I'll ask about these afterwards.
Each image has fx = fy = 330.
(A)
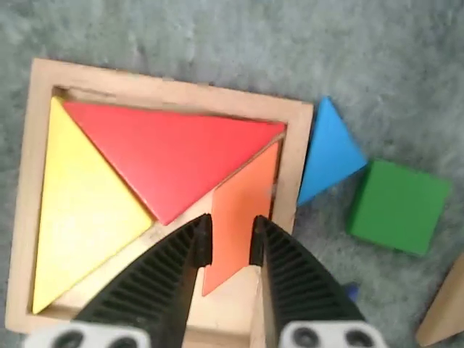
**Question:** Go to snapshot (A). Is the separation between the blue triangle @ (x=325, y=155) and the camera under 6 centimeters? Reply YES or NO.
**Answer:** NO.

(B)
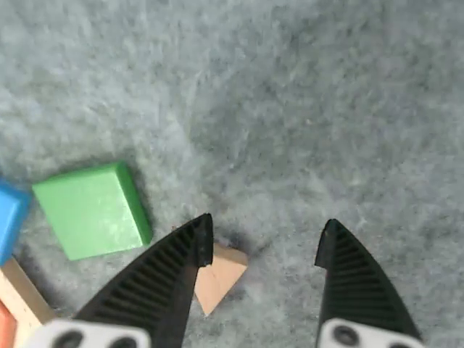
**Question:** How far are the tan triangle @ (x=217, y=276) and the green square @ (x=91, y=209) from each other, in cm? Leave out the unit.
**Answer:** 5.7

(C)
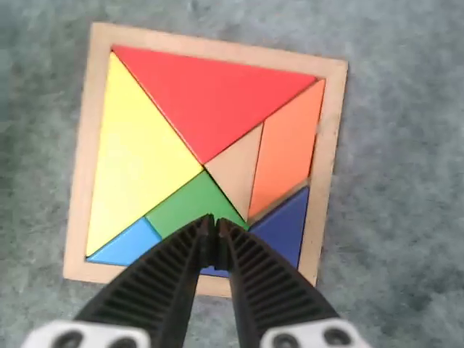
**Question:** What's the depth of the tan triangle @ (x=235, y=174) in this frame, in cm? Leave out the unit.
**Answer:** 15.8

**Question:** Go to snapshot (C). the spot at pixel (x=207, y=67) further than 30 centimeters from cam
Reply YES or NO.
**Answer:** NO.

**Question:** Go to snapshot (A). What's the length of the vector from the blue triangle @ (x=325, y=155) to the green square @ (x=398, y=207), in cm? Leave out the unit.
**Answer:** 4.0

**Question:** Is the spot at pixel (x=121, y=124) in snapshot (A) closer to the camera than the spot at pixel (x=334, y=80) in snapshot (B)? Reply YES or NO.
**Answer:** NO.

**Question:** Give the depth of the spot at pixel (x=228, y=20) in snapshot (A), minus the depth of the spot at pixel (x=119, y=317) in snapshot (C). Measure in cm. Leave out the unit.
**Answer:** 7.0

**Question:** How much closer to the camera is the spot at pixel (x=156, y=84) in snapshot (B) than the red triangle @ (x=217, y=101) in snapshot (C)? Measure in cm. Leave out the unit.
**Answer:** 3.5

